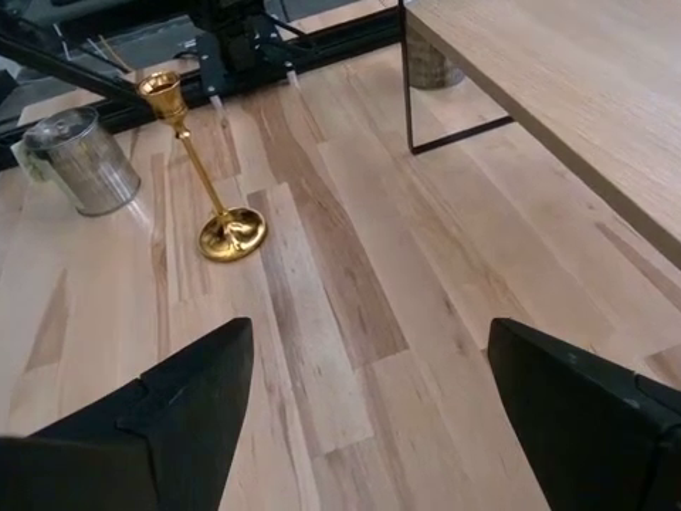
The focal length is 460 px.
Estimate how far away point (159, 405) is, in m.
0.064
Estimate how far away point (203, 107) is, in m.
0.632
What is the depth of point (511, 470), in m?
0.270
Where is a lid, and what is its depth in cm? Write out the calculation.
Pixel: (67, 125)
Edges: (24, 142), (97, 114)
Apparent size = √((97 − 24)² + (142 − 114)²) = 78 px
Physical size ≈ 7.7 cm
Depth = focal length × physical size ÷ apparent size = 460 × 7.7 ÷ 78 = 45.4 cm
